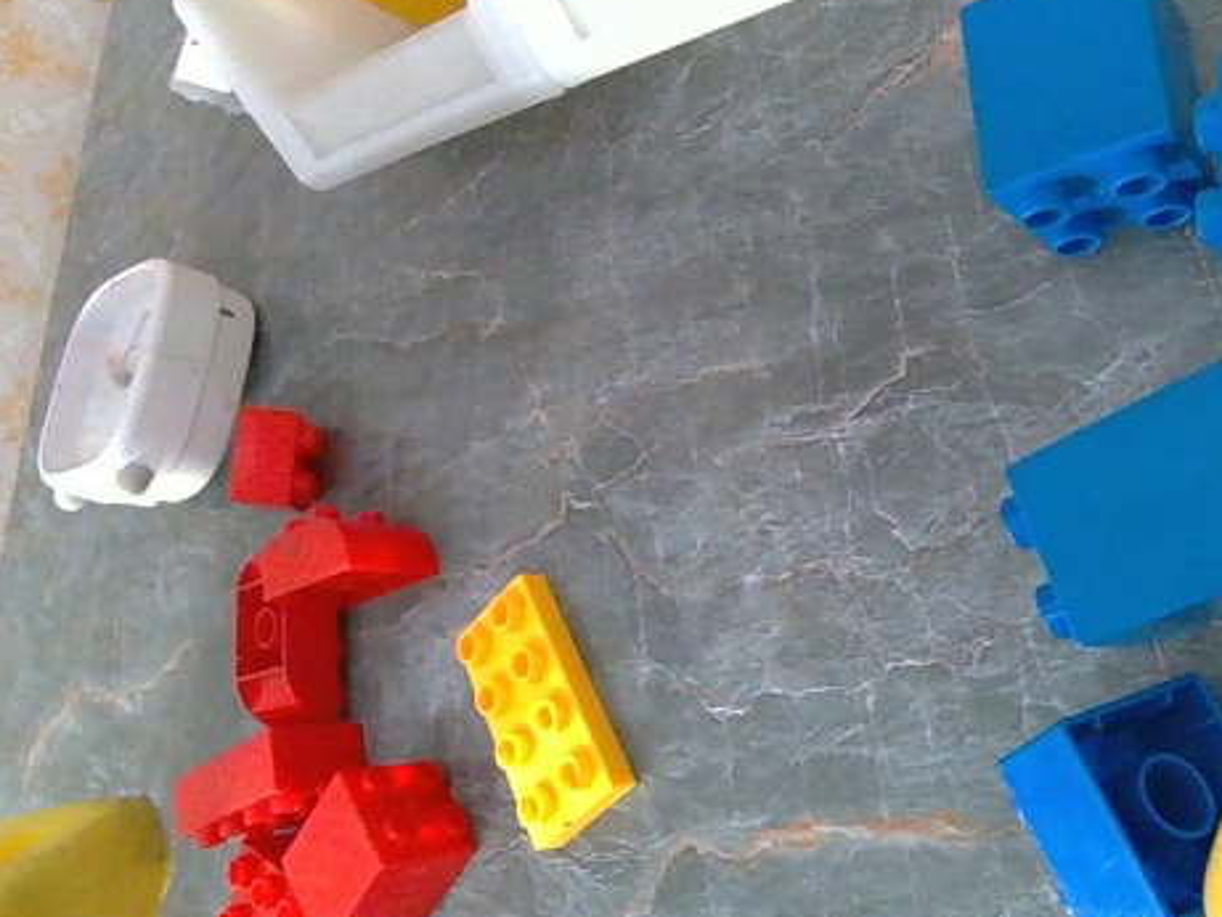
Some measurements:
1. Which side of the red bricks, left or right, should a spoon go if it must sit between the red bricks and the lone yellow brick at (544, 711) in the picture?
Right
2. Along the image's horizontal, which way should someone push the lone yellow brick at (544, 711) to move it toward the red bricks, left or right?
Left
